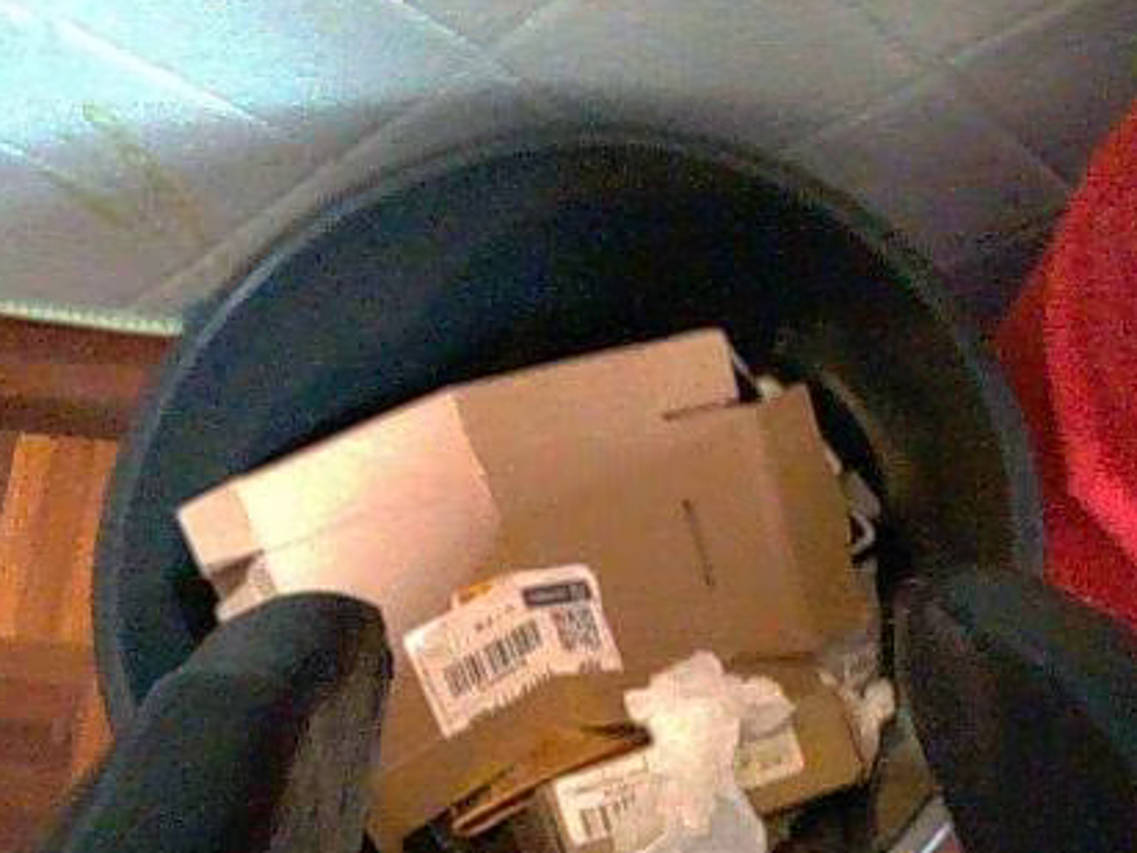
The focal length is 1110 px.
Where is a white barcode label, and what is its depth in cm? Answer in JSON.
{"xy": [511, 647], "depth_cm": 44.1}
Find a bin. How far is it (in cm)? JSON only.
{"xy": [208, 393], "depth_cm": 40.3}
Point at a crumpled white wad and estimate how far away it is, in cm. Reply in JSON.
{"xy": [674, 793], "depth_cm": 40.6}
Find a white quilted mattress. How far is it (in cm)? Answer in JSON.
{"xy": [318, 64], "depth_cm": 38.3}
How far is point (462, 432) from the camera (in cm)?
43.9
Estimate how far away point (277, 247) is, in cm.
39.0
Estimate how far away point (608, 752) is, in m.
0.424
